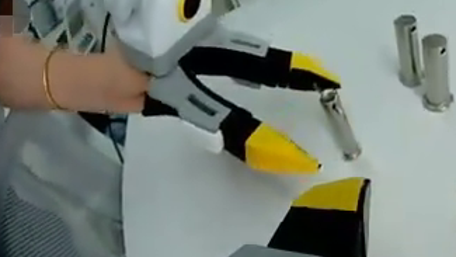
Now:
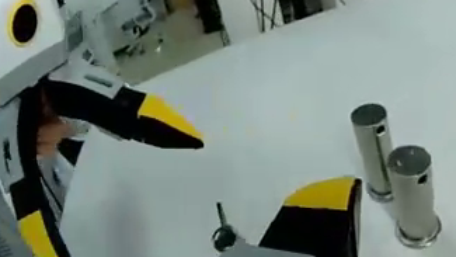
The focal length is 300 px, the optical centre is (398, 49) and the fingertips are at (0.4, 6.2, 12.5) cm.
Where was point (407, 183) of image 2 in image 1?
[432, 56]
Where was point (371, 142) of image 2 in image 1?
[405, 38]
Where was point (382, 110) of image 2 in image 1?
[413, 18]
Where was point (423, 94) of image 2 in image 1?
[431, 19]
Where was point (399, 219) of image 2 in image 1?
[425, 93]
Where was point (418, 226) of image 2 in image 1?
[438, 94]
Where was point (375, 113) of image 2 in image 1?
[408, 19]
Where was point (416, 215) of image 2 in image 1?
[436, 85]
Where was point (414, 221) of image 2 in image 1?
[435, 90]
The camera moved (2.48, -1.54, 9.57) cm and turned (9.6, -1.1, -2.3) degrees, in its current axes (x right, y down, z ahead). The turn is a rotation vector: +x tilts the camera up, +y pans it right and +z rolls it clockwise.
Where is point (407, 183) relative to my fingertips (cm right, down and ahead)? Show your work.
In image 1: (432, 56)
Lens distortion: too large to triangulate
Depth by eye: about 12.0 cm
Right of the camera: about 0.4 cm
Down from the camera: about 5.8 cm
From the fingertips = (right, down, depth) - fingertips = (0.4, 5.8, 12.0) - (0.4, 6.2, 12.5) = (0.0, -0.4, -0.5) cm
Between the fingers? yes
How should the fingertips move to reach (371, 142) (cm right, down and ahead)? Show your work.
In image 1: (405, 38)
Lens distortion: too large to triangulate
Depth by eye: about 15.5 cm
Right of the camera: about -1.5 cm
Down from the camera: about 5.0 cm
From the fingertips = (right, down, depth) - fingertips = (-1.5, 5.0, 15.5) - (0.4, 6.2, 12.5) = (-1.9, -1.2, 3.0) cm
Between the fingers? no
